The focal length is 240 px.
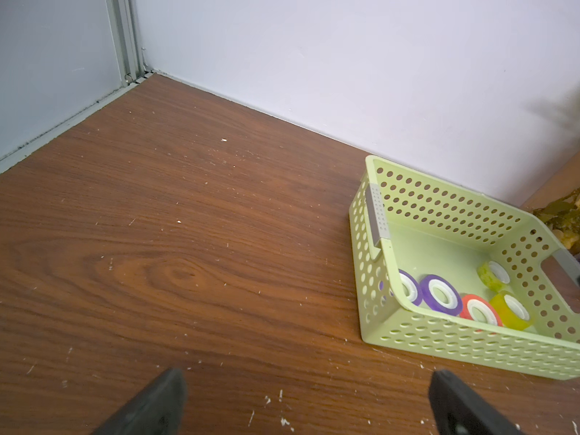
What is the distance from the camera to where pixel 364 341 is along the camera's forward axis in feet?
0.75

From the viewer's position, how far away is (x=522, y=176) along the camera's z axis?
0.56 m

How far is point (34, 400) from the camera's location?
15.5 cm

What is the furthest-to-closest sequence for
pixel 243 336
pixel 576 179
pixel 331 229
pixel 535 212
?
pixel 535 212, pixel 576 179, pixel 331 229, pixel 243 336

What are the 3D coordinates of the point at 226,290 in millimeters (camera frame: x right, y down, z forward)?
(-59, 66, 234)

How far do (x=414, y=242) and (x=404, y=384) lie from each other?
7.68 inches

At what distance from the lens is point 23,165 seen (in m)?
0.28

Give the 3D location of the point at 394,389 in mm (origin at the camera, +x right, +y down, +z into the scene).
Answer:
(96, 146, 206)

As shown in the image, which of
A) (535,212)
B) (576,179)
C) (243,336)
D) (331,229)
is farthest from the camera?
(535,212)

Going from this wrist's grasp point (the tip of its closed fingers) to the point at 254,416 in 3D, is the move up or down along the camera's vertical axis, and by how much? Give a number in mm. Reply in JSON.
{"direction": "down", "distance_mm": 79}

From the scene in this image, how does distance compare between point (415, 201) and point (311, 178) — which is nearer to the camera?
point (415, 201)

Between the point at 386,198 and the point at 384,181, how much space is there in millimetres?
29

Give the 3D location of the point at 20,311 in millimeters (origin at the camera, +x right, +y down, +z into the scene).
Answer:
(-192, 63, 186)

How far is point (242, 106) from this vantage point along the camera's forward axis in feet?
1.65

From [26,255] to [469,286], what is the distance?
0.48 m

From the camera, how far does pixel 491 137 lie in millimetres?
517

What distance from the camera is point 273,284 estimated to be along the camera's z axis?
0.25 metres

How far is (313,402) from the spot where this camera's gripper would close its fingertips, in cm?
12.6

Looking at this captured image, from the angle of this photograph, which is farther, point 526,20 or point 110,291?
point 526,20

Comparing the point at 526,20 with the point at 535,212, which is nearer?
the point at 526,20

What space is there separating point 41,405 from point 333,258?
25.6 centimetres

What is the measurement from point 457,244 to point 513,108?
32.4cm

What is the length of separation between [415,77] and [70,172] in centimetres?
55.4

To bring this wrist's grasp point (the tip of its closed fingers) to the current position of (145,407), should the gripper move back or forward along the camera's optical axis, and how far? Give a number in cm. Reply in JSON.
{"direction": "back", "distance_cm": 1.9}

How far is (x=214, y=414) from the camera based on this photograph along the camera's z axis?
6.61 inches

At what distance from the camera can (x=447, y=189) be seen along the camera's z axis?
13.37 inches

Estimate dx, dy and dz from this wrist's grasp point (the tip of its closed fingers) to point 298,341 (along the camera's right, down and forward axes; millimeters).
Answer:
(1, 50, 125)
